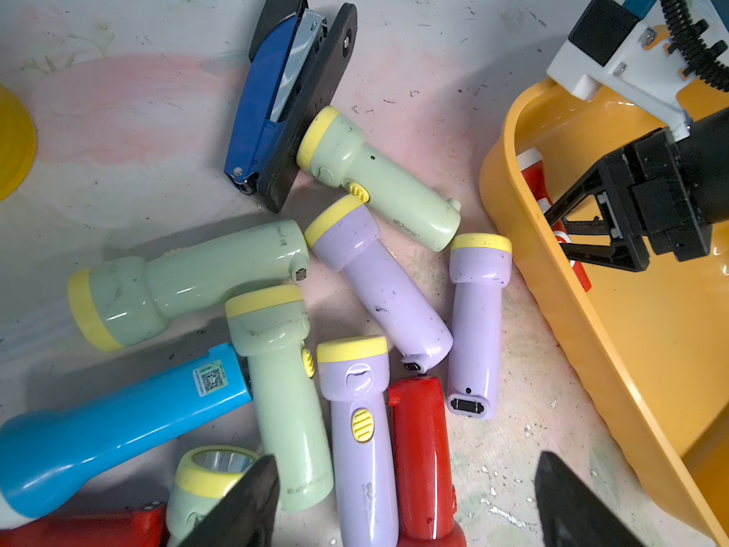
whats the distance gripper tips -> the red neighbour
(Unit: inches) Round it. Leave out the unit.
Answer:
5
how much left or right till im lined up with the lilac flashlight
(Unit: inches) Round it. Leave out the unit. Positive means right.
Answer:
-1
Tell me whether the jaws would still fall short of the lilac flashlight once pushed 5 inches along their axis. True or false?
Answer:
false
